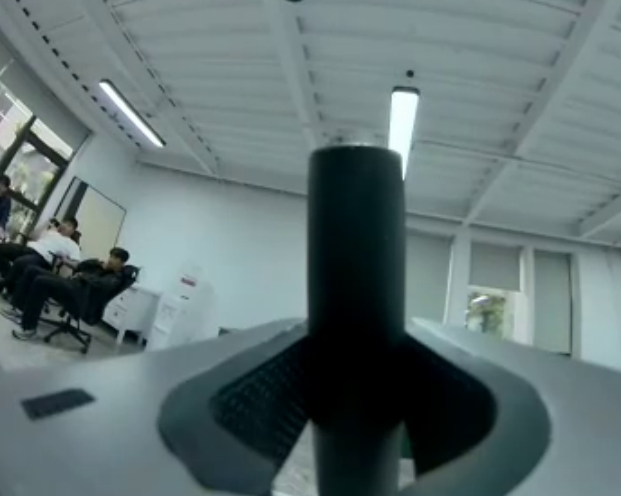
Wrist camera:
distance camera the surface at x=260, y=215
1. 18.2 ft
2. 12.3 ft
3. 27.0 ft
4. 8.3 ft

2.

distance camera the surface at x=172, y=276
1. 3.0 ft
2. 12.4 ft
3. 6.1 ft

2.

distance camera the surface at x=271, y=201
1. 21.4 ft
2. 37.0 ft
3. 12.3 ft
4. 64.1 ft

3.

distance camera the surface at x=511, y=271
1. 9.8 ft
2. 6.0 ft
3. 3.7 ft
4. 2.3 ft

1.

